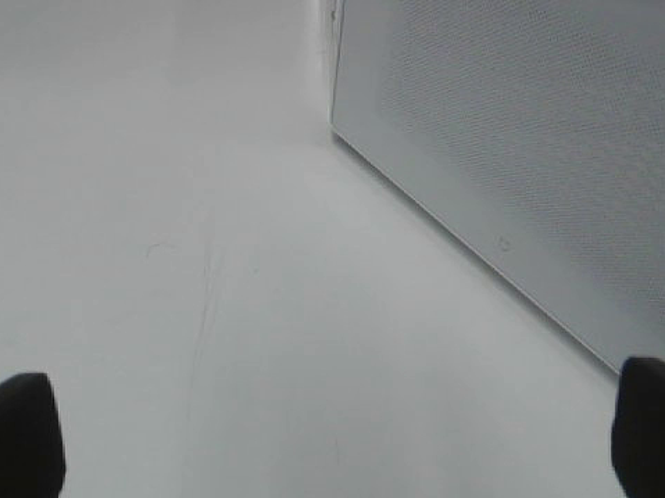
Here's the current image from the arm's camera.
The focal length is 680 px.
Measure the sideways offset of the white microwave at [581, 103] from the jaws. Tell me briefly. Roughly 0.126 m to the right for the white microwave.
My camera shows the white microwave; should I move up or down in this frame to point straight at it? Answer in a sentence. Go up to aim at the white microwave.
